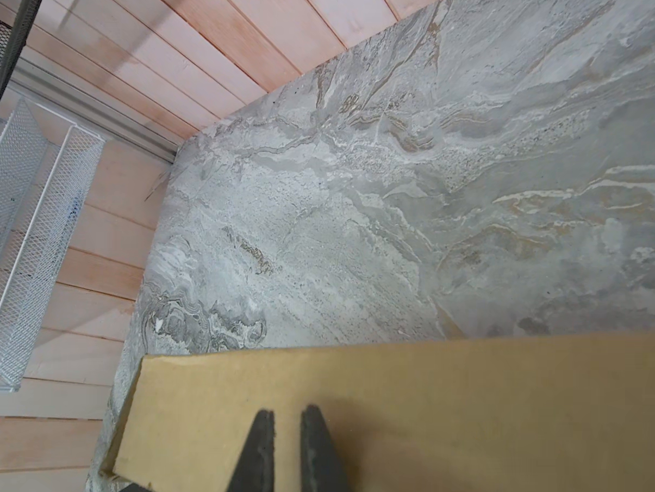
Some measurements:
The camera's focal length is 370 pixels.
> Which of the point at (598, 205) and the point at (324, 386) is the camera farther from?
The point at (598, 205)
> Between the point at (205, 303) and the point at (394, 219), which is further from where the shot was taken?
The point at (205, 303)
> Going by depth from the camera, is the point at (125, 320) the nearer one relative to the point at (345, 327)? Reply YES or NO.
NO
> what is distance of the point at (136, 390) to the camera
17.0 cm
